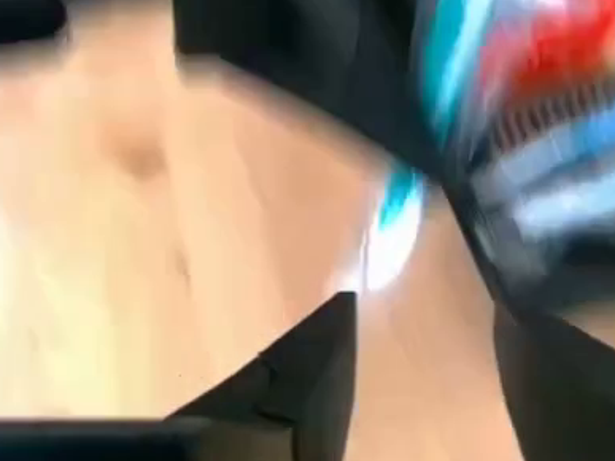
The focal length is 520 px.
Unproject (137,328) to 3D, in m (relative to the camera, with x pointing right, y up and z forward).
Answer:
(-0.094, -0.055, 0.306)

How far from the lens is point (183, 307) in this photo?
0.30 metres

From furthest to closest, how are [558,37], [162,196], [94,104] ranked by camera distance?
[94,104] → [162,196] → [558,37]

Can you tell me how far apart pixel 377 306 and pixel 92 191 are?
0.716ft

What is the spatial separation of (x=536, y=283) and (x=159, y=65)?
343 mm

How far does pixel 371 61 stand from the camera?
0.11 m

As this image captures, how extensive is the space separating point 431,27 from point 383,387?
0.591 ft

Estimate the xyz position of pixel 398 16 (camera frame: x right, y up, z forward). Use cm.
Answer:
(2.3, 5.4, 12.7)

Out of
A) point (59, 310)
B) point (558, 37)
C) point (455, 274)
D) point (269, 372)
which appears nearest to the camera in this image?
point (269, 372)

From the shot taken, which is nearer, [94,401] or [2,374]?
[94,401]

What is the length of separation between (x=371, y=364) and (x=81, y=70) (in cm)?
35.6

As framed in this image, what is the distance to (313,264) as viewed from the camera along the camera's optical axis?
0.30m

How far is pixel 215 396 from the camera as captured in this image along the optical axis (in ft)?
0.21

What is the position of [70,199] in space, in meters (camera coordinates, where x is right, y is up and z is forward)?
(-0.158, 0.021, 0.375)

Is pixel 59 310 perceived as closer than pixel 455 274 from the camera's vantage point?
No

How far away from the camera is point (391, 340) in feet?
0.86

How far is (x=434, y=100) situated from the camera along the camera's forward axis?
0.12 meters

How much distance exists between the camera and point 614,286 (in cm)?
23.4

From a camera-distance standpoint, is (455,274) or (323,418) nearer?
(323,418)

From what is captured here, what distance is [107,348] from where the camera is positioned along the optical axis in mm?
303

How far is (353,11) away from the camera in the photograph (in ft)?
0.38
